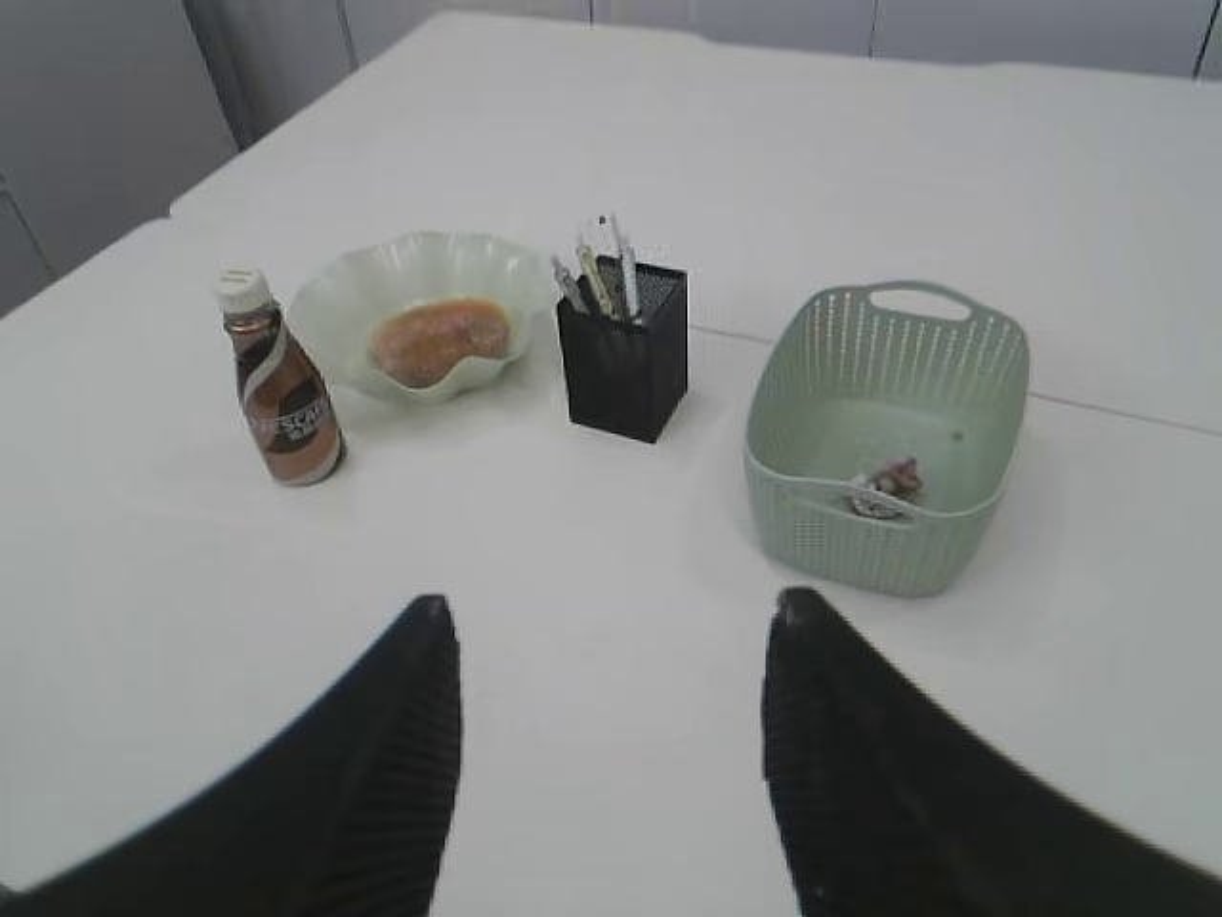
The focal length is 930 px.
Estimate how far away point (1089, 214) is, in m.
0.877
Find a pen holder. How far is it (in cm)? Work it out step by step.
Position in the image: (625, 367)
Edges: (564, 353), (686, 353)
Apparent size = 686 − 564 = 122 px
Actual size ≈ 9.3 cm
Depth = focal length × actual size / apparent size = 930 × 9.3 / 122 = 70.9 cm
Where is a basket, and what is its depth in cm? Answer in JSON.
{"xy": [867, 386], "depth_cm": 70.8}
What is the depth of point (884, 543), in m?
0.537
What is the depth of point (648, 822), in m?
0.486
